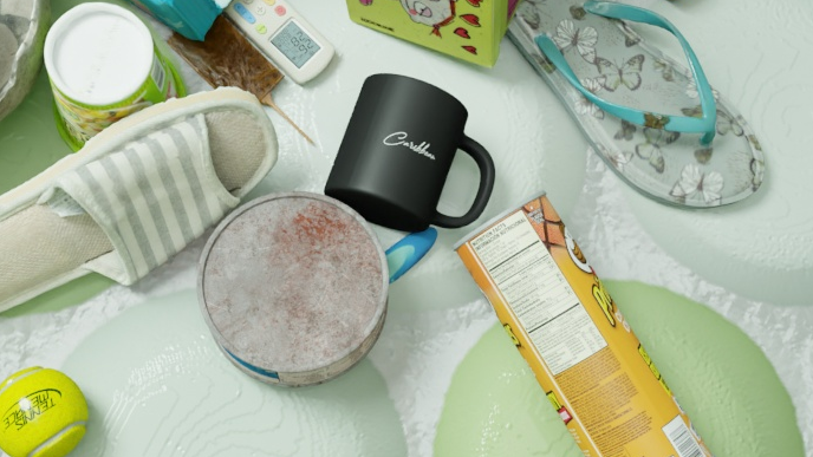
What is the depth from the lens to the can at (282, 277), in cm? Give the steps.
Opposite edges: (294, 192), (294, 387)
Physical size across the view ≈ 13.5 cm
Size in pixels = 387 - 192 = 195 px
Focal length ≈ 1080 px
Depth = focal length · physical size / size in pixels = 1080 · 13.5 / 195 = 74.8 cm
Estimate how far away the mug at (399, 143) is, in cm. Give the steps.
Opposite edges: (345, 131), (493, 186)
Physical size across the view ≈ 11.2 cm
Size in pixels = √((493 - 345)² + (186 - 131)²) = 158 px
Depth = focal length · physical size / size in pixels = 1080 · 11.2 / 158 = 76.6 cm
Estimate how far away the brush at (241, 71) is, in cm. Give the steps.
Opposite edges: (206, 36), (315, 145)
Physical size across the view ≈ 11.3 cm
Size in pixels = √((315 - 206)² + (145 - 36)²) = 154 px
Depth = focal length · physical size / size in pixels = 1080 · 11.3 / 154 = 79.2 cm
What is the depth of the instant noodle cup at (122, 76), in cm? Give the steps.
Opposite edges: (60, 134), (177, 73)
Physical size across the view ≈ 9.1 cm
Size in pixels = √((177 - 60)² + (134 - 73)²) = 132 px
Depth = focal length · physical size / size in pixels = 1080 · 9.1 / 132 = 74.5 cm
